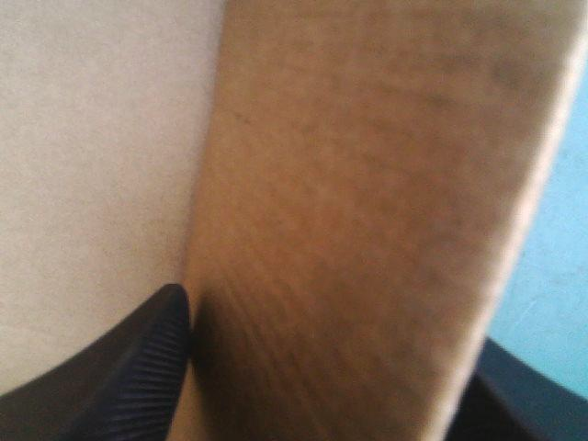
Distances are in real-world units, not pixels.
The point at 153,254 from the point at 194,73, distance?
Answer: 59 mm
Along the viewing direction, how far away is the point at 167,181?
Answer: 143 mm
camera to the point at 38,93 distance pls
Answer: 136 mm
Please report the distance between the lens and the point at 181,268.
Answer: 150 mm
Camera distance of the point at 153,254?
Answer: 148 mm
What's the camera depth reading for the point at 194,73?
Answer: 137 mm
